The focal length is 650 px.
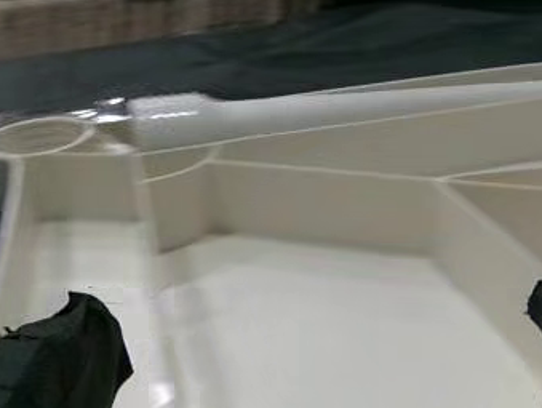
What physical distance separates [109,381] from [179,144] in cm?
21.7

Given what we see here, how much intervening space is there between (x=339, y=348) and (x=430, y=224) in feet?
0.23

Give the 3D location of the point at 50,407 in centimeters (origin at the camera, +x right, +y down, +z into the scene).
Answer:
(-2.6, 2.4, 7.6)

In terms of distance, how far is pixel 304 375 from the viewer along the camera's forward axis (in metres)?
0.21

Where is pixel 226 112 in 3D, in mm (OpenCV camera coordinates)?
(-21, -42, 316)

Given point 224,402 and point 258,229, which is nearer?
point 224,402

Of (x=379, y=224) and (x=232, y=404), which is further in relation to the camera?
(x=379, y=224)

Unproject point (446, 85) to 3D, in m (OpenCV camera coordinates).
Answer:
(0.092, -0.061, 0.350)

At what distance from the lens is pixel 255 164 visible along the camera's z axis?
0.29 meters

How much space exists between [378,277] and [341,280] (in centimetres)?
1.4

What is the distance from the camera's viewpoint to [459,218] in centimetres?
24.6

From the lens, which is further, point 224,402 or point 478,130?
point 478,130

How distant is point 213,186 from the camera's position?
0.950 feet

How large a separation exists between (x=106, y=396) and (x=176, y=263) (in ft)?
0.58

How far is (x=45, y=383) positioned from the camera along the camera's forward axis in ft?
0.25

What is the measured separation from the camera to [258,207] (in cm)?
28.7

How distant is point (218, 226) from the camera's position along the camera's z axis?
0.967ft

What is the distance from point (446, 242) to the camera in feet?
0.84

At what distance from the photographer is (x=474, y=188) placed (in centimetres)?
25.5

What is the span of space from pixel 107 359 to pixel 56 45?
1.01 meters

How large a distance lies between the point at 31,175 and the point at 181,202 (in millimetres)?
77
